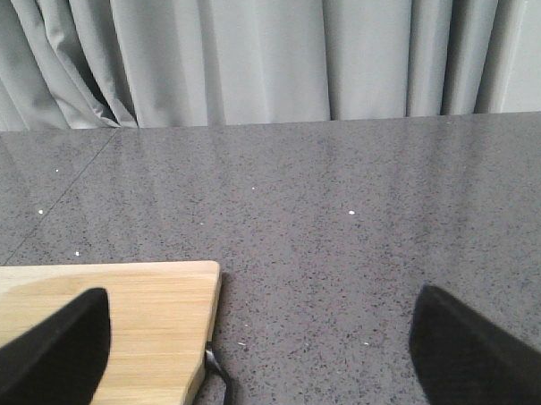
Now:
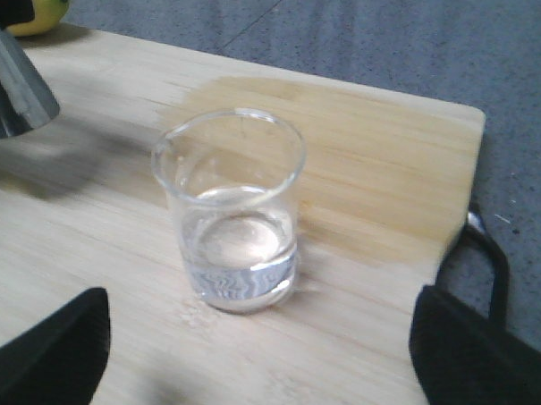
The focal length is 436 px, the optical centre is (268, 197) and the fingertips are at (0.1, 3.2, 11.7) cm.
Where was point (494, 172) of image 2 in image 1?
[233, 305]
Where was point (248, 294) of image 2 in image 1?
out of view
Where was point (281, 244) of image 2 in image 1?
out of view
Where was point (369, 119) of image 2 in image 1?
[135, 293]
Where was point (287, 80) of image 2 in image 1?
[69, 274]
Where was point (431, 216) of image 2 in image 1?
[178, 366]
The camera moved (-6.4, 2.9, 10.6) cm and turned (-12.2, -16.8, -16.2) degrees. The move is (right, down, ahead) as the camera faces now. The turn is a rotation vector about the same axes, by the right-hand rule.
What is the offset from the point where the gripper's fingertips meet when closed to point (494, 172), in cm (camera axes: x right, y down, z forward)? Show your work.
In image 1: (233, 305)
Lens distortion: small
Without the rotation = (233, 305) rotated by (12.2, 16.8, 16.2) degrees = (345, 216)
Disparity in x = 345 - 494 = -149 px
Pixels from centre = 345 - 268 = 77 px
Depth = (focal length * move right - pixels from centre * move ahead) / disparity = (436 * (-6.4) - 77 * 10.6) / (-149) = (-2790.4 - 816.2) / (-149) = -3606.6 / (-149) = 24.2 cm
Right of the camera ~ 12.3 cm
Down from the camera ~ -1.4 cm
Offset = (right, down, depth) - fingertips = (12.3, -1.4, 24.2) - (0.1, 3.2, 11.7) = (12.2, -4.6, 12.5) cm
Between the fingers? no
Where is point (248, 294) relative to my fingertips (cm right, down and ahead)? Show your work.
In image 1: out of view, so can't triangulate
Estimated depth ~ 15.8 cm
Right of the camera = (x - centre x) * depth / focal length = (248 - 268) * 15.8 / 436 = -0.7 cm
Down from the camera = (y - centre y) * depth / focal length = (294 - 197) * 15.8 / 436 = 3.5 cm
Offset = (right, down, depth) - fingertips = (-0.7, 3.5, 15.8) - (0.1, 3.2, 11.7) = (-0.8, 0.3, 4.1) cm
Between the fingers? no
